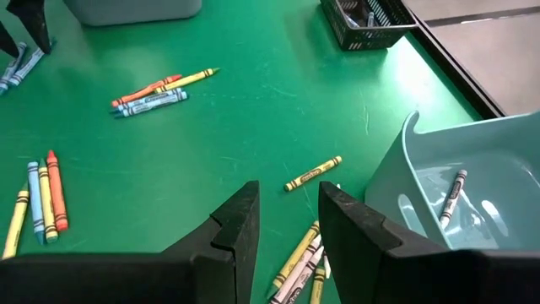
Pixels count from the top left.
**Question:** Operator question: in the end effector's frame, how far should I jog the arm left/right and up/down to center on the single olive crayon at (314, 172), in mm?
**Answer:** right: 42 millimetres and down: 80 millimetres

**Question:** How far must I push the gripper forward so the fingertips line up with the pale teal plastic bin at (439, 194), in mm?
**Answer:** ~189 millimetres

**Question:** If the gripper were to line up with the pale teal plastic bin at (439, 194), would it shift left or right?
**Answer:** right

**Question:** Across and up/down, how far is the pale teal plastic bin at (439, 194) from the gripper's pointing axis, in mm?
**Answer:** right: 192 millimetres and down: 107 millimetres

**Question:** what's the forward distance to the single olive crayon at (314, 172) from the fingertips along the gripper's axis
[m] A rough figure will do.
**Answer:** ~0.19 metres

